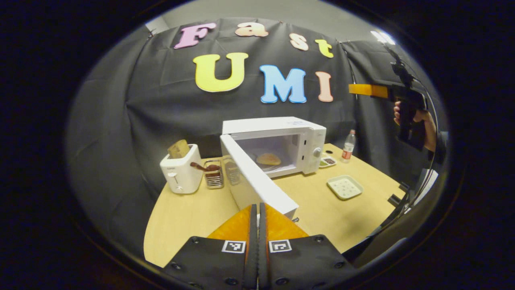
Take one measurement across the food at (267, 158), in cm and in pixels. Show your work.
True size: about 12.3 cm
Endpoints: (257, 158), (280, 159)
Size in pixels = sqrt((280 - 257)^2 + (159 - 158)^2) = 23 px
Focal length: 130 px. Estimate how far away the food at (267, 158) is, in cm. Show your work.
Distance = focal length * true size / size in pixels = 130 * 12.3 / 23 = 69.5 cm
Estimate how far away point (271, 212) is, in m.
0.115
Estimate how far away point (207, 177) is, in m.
0.516
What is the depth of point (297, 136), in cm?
54.8
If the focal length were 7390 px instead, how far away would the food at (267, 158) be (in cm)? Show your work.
Distance = focal length * true size / size in pixels = 7390 * 12.3 / 23 = 3952.0 cm
